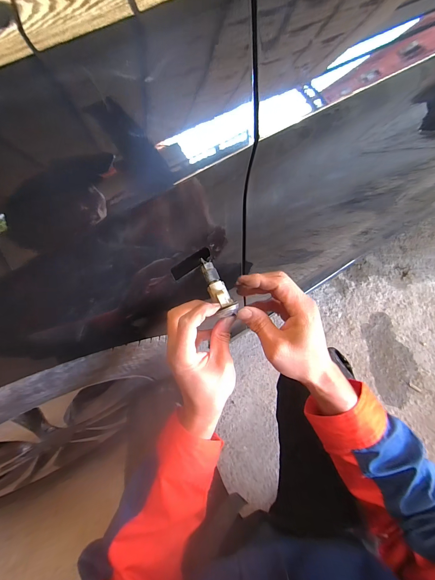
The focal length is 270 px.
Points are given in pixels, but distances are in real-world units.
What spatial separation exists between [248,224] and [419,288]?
733 millimetres

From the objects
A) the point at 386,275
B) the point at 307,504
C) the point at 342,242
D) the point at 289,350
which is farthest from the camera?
the point at 386,275

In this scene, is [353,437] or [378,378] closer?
[353,437]

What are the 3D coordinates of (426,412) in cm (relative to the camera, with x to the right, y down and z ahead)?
(66.2, 38.7, 85.4)

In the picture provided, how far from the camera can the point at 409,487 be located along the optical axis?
0.314m

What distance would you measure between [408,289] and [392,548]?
99.0 centimetres

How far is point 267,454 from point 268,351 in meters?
0.665

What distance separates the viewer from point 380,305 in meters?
1.055

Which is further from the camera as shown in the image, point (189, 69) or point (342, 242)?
point (342, 242)

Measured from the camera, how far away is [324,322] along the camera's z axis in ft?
3.391

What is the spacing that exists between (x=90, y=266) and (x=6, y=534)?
0.943m

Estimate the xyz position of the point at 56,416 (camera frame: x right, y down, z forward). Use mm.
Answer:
(-281, 221, 472)

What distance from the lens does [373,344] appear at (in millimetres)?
968

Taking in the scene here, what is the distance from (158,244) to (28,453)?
511mm

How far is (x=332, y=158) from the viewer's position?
3.995 feet

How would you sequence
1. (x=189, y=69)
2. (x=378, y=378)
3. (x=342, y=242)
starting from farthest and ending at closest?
(x=342, y=242), (x=378, y=378), (x=189, y=69)

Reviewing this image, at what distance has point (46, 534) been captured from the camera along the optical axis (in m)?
0.730

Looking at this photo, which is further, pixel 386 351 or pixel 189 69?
pixel 386 351

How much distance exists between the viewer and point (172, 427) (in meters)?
0.327

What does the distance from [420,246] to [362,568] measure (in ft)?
4.159

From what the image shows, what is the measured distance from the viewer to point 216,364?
31.9 centimetres

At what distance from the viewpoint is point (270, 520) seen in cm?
47.5

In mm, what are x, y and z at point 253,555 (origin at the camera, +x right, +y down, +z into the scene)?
(43, 319, 324)
